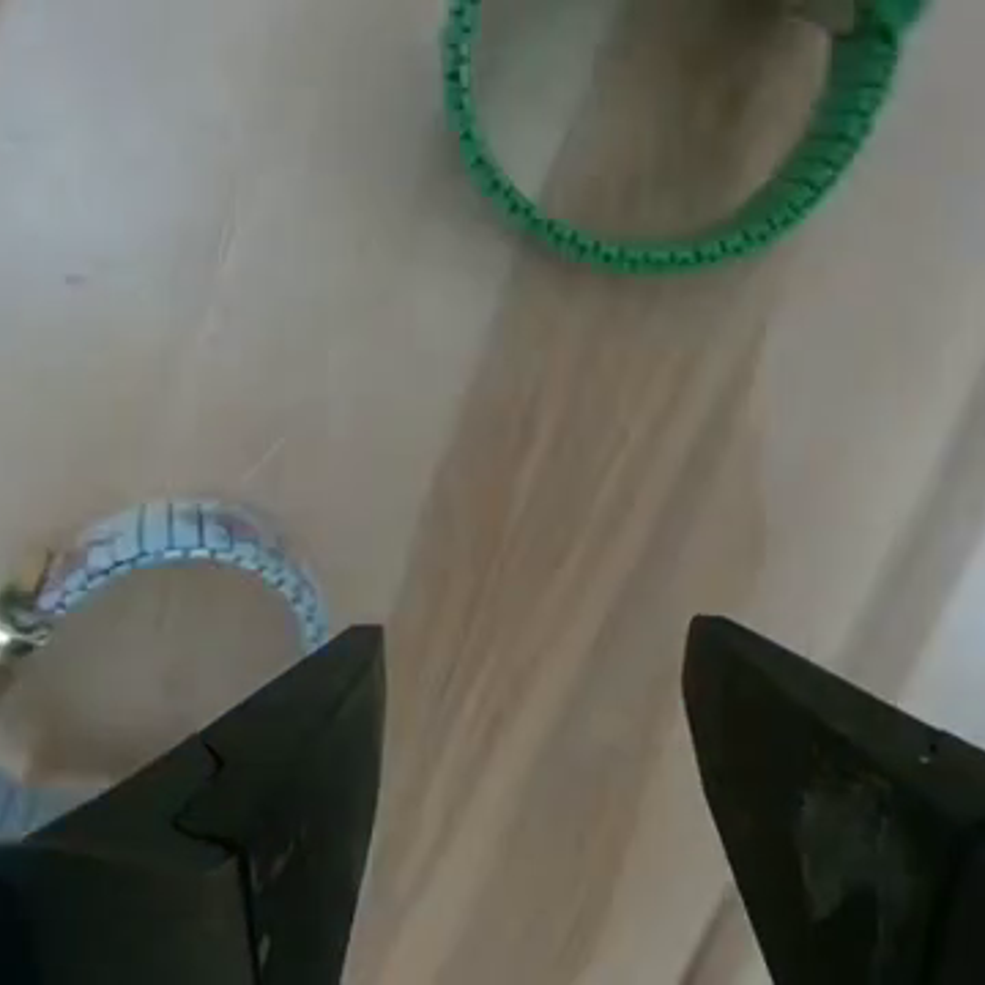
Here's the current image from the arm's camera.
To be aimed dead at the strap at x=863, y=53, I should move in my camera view up.
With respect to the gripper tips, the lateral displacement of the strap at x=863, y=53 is 5.5 centimeters right.
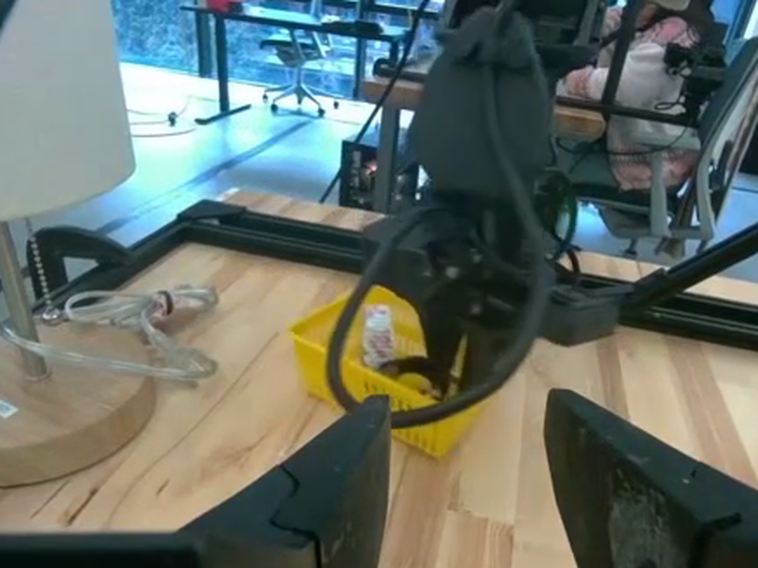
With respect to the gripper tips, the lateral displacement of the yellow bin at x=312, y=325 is 10.0 centimeters left.
